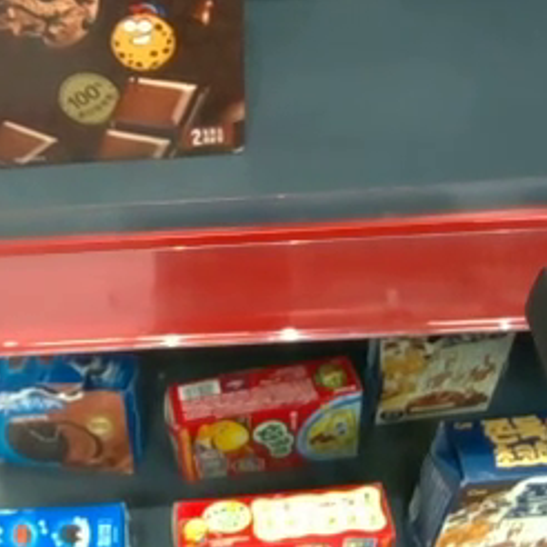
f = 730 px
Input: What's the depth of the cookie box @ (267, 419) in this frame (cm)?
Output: 52.3
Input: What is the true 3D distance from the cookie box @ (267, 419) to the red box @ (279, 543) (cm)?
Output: 9.6
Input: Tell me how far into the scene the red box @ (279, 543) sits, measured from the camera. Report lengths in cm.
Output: 45.7
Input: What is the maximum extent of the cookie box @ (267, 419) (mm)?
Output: 139
